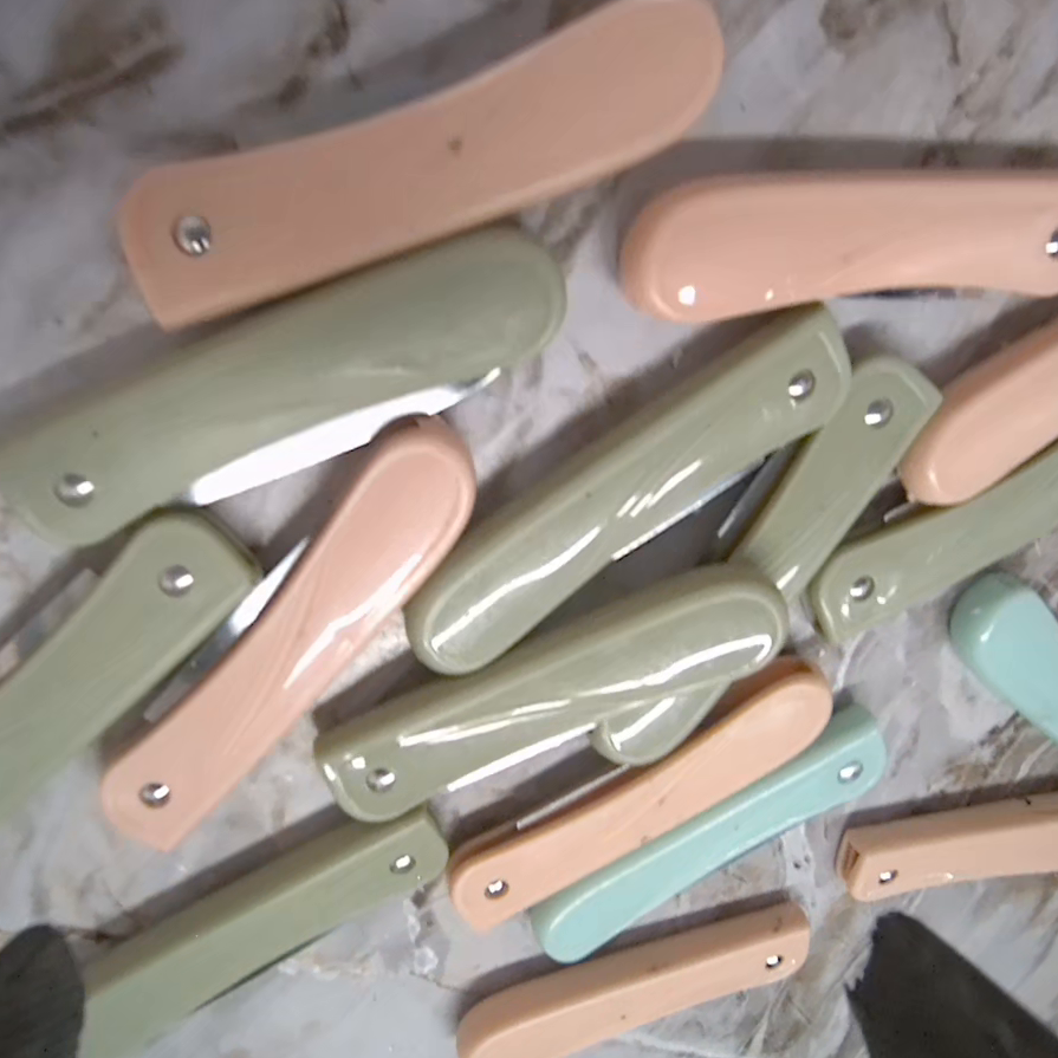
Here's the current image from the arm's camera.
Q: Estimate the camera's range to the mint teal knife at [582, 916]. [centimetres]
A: 19.3 cm.
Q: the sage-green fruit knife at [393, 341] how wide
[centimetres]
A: 2.6 cm.
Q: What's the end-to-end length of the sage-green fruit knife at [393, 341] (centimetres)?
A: 9.7 cm.
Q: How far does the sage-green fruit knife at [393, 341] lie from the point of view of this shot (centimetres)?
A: 13.2 cm.
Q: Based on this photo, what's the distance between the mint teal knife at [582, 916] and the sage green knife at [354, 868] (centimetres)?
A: 5.9 cm.
